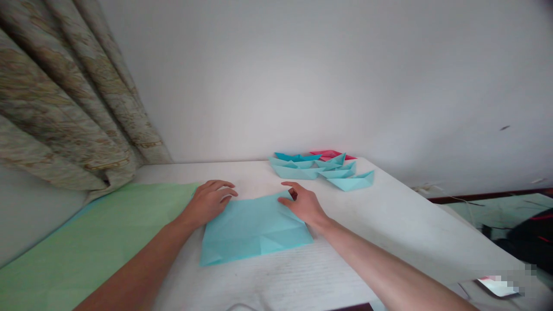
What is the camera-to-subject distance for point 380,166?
775 millimetres

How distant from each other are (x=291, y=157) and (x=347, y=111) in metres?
0.406

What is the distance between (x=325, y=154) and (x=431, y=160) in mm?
901

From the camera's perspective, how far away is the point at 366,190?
40.9 cm

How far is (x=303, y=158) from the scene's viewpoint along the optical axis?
54.4 cm

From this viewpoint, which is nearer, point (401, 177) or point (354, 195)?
point (354, 195)

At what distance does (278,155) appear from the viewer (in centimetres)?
55.8

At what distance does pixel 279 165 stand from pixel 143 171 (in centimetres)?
49.1

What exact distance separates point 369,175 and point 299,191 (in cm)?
26.8

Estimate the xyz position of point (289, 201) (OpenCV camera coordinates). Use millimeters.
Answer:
(41, 158, 319)

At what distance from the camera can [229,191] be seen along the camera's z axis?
1.068 feet

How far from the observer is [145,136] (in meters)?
0.394

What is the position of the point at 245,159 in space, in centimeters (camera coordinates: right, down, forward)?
(-10.9, 4.3, 54.0)

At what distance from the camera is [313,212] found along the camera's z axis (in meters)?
0.277

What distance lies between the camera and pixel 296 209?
29.6 centimetres

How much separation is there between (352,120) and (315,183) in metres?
0.468

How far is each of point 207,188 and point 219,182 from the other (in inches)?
1.40

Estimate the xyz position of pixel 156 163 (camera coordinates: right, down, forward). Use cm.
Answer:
(-42.1, 5.6, 48.4)

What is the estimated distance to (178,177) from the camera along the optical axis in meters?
0.466
